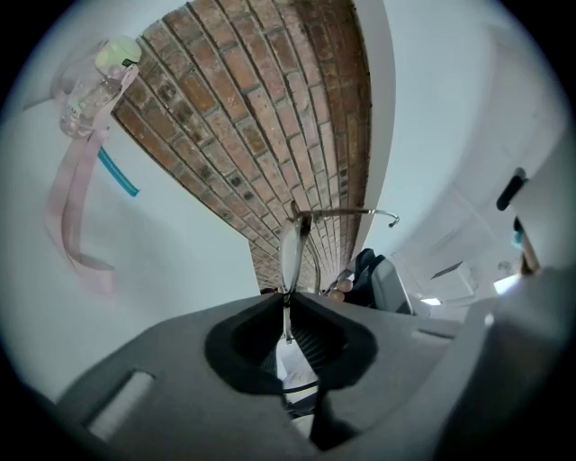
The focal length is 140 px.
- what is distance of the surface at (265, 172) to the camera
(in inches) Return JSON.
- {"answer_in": 17.6}
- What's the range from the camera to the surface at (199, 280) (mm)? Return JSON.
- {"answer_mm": 301}
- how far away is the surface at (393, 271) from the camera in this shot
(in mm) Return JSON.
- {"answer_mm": 107}
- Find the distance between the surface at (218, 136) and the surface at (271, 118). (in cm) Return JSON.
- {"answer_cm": 15.7}
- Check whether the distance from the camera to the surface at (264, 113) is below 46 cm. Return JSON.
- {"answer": true}
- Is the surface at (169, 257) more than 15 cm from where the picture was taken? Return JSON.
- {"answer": true}
